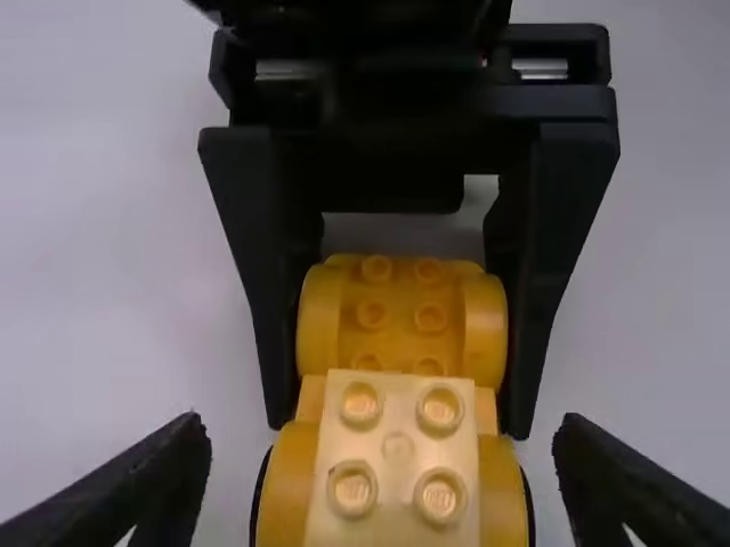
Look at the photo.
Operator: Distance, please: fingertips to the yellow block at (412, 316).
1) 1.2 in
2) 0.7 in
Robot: 1)
